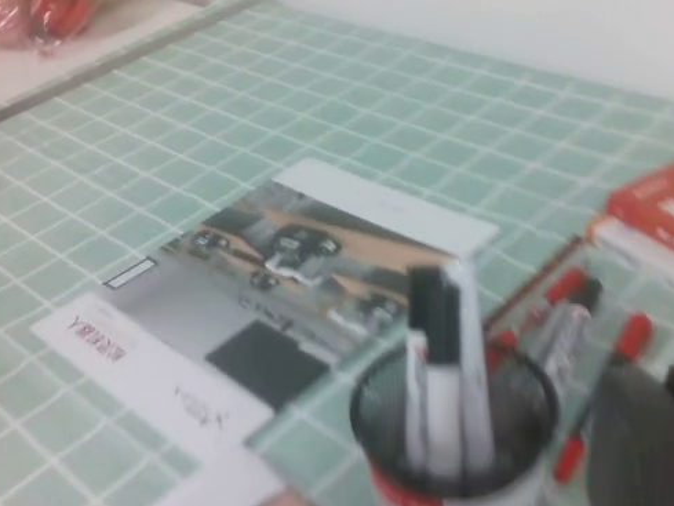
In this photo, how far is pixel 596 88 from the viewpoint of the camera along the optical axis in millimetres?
836

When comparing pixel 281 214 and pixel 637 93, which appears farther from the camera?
pixel 637 93

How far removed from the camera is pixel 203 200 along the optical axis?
0.760m

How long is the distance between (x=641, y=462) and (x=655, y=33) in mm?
747

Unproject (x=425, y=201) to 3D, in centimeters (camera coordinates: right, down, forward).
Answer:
(7.5, -4.3, 70.6)

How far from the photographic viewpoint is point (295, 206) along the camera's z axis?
0.729m

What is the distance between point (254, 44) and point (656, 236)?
0.645 metres

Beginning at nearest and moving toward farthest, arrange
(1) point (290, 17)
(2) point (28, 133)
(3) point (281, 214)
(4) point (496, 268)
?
(4) point (496, 268)
(3) point (281, 214)
(2) point (28, 133)
(1) point (290, 17)

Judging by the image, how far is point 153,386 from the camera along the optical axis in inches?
21.89

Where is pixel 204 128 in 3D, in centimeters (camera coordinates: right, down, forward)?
(-14.0, -13.2, 88.6)

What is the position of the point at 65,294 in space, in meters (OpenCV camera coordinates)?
(-0.216, 0.033, 0.663)

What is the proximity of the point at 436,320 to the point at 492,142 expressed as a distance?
1.448ft

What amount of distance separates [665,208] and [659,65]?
23.1cm

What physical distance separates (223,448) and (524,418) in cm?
20.1

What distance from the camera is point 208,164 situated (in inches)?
32.17

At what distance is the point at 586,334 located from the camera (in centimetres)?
53.7

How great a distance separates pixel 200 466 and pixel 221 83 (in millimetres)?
597

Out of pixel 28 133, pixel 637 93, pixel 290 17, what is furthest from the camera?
pixel 290 17

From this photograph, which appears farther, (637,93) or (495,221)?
(637,93)

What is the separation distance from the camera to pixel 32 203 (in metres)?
0.801

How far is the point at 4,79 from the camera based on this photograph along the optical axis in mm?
1099

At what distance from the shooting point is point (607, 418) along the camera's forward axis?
11.0 cm
